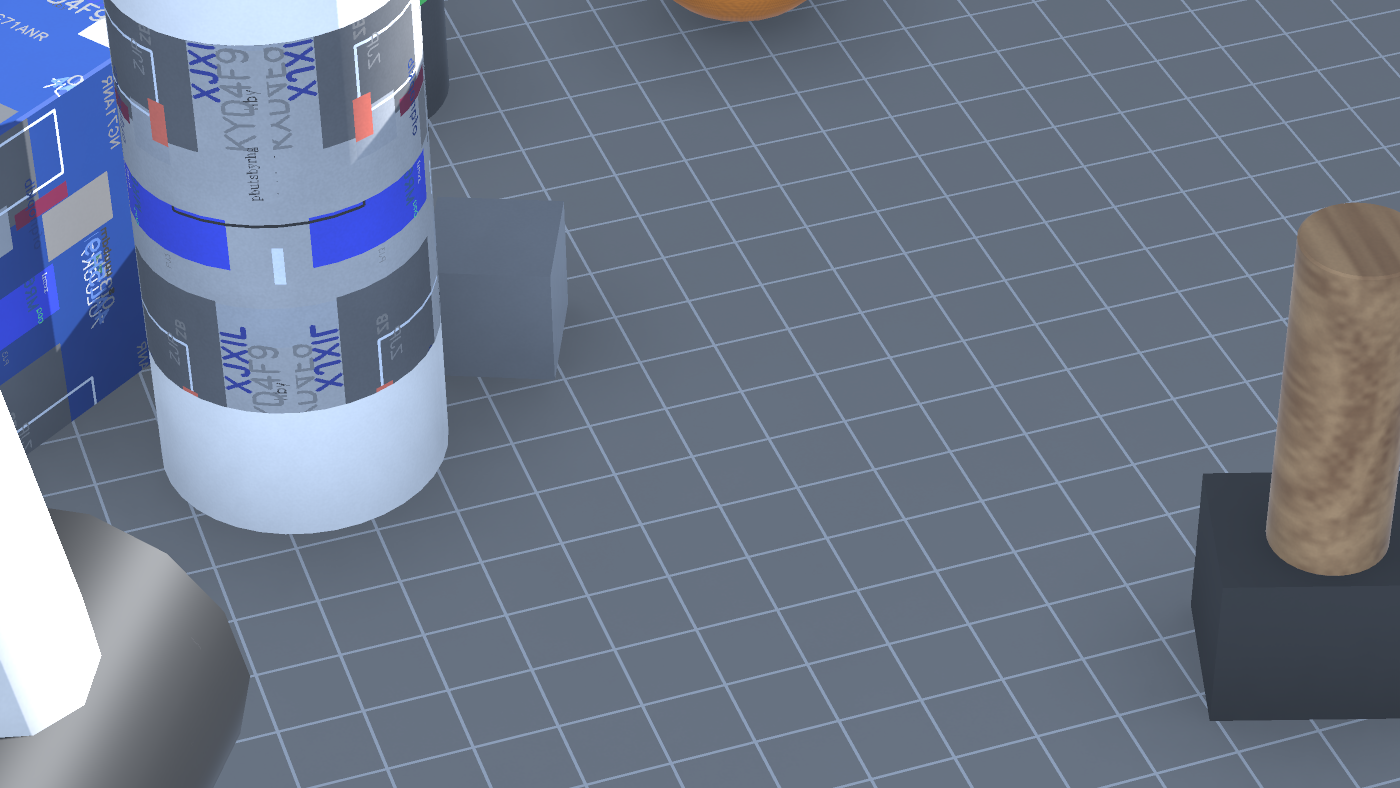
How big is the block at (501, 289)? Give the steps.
Real span ≈ 4.9 cm
Edges: (501, 199), (501, 377)
Apparent span = 377 - 199 = 178 px
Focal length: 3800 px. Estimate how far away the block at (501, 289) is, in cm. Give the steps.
Depth = focal length * real span / apparent span = 3800 * 4.9 / 178 = 104.6 cm
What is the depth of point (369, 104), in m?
0.911
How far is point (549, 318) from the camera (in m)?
1.017
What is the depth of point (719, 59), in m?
1.152
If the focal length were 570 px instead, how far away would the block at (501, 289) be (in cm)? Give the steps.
Depth = focal length * real span / apparent span = 570 * 4.9 / 178 = 15.7 cm
